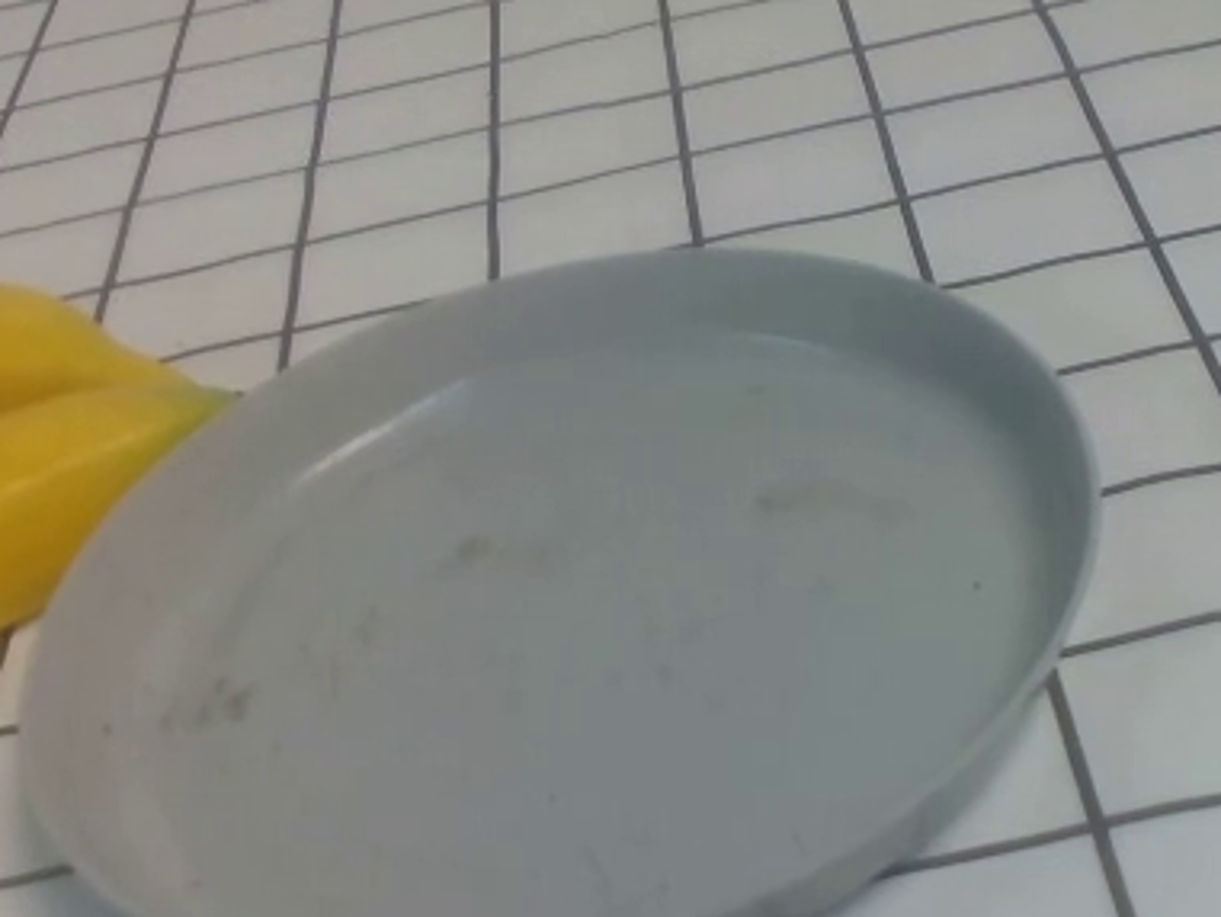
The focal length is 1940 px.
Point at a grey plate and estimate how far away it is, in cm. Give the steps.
Pixel: (565, 642)
Edge pixels: (27, 804), (1091, 471)
Size in pixels = √((1091 - 27)² + (804 - 471)²) = 1115 px
True size ≈ 18.7 cm
Depth = focal length · true size / size in pixels = 1940 · 18.7 / 1115 = 32.5 cm
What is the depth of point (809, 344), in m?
0.40
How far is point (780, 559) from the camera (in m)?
0.36
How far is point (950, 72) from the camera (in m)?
0.50
